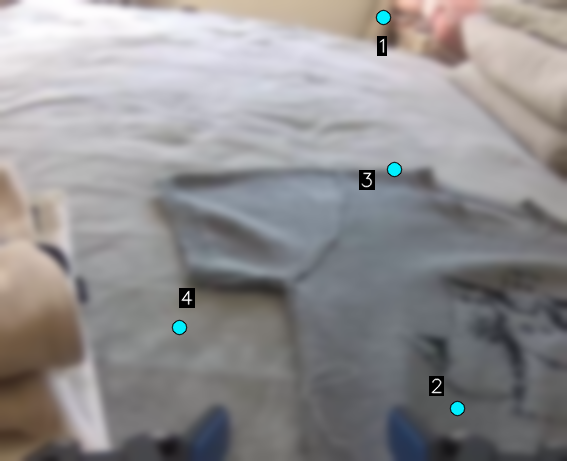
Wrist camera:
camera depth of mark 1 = 211 cm.
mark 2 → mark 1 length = 230 cm.
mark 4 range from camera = 25 cm.
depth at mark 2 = 23 cm.
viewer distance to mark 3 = 52 cm.
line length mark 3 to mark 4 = 36 cm.
